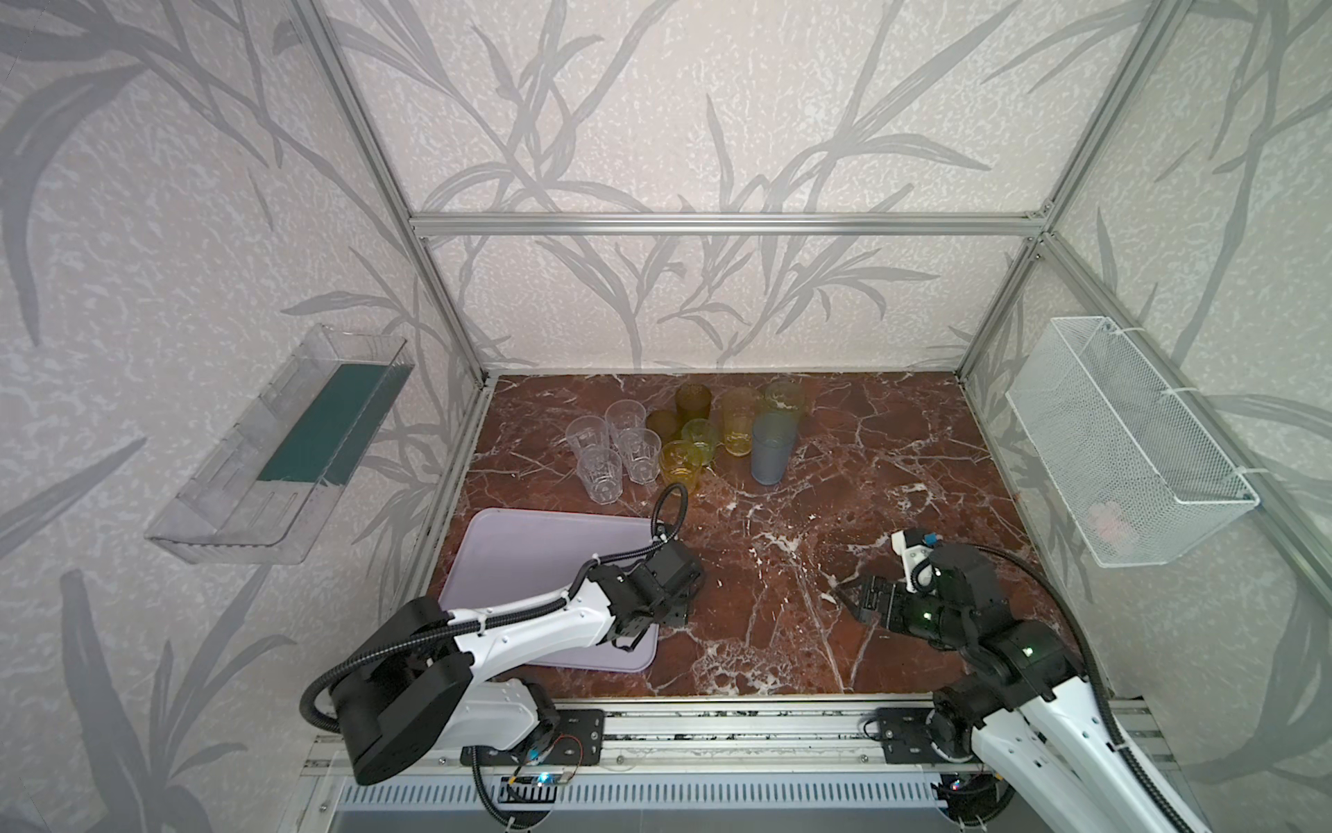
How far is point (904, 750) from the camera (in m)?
0.74
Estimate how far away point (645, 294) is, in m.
1.12
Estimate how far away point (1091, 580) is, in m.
0.90
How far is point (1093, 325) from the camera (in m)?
0.82
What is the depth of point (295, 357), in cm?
71.7
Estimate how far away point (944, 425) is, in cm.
114.8
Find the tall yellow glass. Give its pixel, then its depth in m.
(738, 416), 1.014 m
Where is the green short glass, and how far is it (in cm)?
(701, 435), 106.3 cm
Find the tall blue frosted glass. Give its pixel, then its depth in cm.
(773, 444), 100.0 cm
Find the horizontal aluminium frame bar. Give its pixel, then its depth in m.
(428, 227), 0.962 m
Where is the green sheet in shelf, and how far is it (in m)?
(340, 432), 0.648 m
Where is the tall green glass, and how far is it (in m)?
(787, 393), 1.226 m
